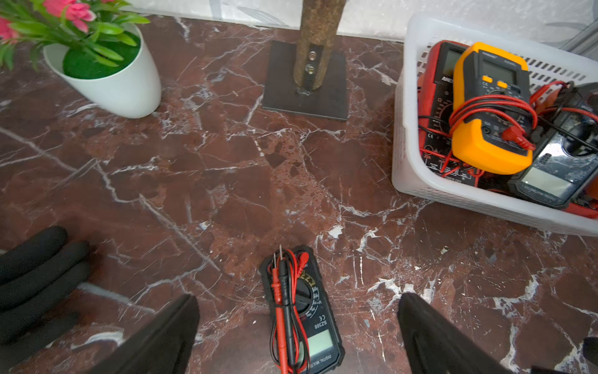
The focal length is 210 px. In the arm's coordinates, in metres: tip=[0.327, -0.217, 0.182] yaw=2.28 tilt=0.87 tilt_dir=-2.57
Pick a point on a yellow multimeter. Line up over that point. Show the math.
Yellow multimeter: at (491, 72)
Where the gripper would land: (278, 290)
Gap right in the picture ≈ 0.227 m
Gap up in the picture ≈ 0.209 m
Picture right, in the arm's axes = (cos(yaw), sin(yaw)) = (cos(2.28), sin(2.28)) = (-0.651, 0.759)
Picture up, in the arm's axes = (-sin(yaw), cos(yaw)) = (-0.759, -0.651)
Move = gap right × picture right + gap up × picture up = 0.227 × (-0.651, 0.759) + 0.209 × (-0.759, -0.651) = (-0.306, 0.036) m
New position = tip + move = (0.327, -0.217) + (-0.306, 0.036) = (0.021, -0.181) m
Distance to move = √((-0.306)² + 0.036²) = 0.308 m
Lined up before moving (within 0.02 m)? 0.308 ≥ 0.02, so no
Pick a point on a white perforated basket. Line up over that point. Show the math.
White perforated basket: at (433, 25)
Where the gripper would land: (278, 290)
Gap right in the picture ≈ 0.214 m
Gap up in the picture ≈ 0.330 m
Picture right, in the arm's axes = (cos(yaw), sin(yaw)) = (cos(2.28), sin(2.28)) = (-0.651, 0.759)
Picture up, in the arm's axes = (-sin(yaw), cos(yaw)) = (-0.759, -0.651)
Move = gap right × picture right + gap up × picture up = 0.214 × (-0.651, 0.759) + 0.330 × (-0.759, -0.651) = (-0.390, -0.052) m
New position = tip + move = (0.327, -0.217) + (-0.390, -0.052) = (-0.063, -0.269) m
Distance to move = √((-0.390)² + (-0.052)²) = 0.393 m
Lined up before moving (within 0.02 m)? 0.393 ≥ 0.02, so no
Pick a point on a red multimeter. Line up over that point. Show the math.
Red multimeter: at (434, 95)
Where the gripper would land: (278, 290)
Gap right in the picture ≈ 0.190 m
Gap up in the picture ≈ 0.210 m
Picture right, in the arm's axes = (cos(yaw), sin(yaw)) = (cos(2.28), sin(2.28)) = (-0.651, 0.759)
Picture up, in the arm's axes = (-sin(yaw), cos(yaw)) = (-0.759, -0.651)
Move = gap right × picture right + gap up × picture up = 0.190 × (-0.651, 0.759) + 0.210 × (-0.759, -0.651) = (-0.283, 0.008) m
New position = tip + move = (0.327, -0.217) + (-0.283, 0.008) = (0.044, -0.209) m
Distance to move = √((-0.283)² + 0.008²) = 0.283 m
Lined up before moving (within 0.02 m)? 0.283 ≥ 0.02, so no
